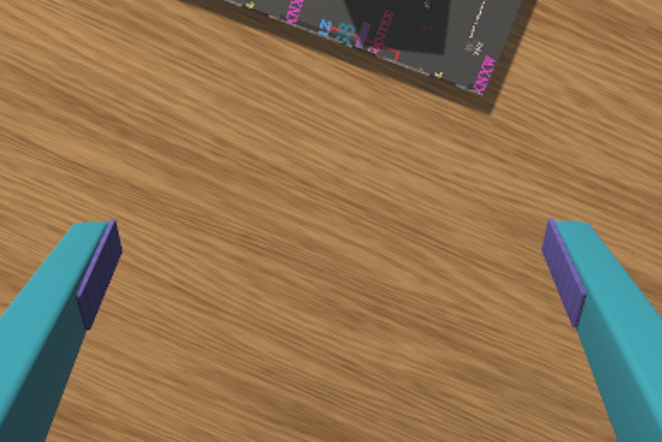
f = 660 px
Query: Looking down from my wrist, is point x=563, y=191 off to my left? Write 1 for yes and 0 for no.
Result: 0
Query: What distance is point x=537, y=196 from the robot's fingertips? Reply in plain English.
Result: Something like 24.7 cm.
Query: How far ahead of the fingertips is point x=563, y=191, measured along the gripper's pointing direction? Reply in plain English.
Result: Looks like 18.6 cm.
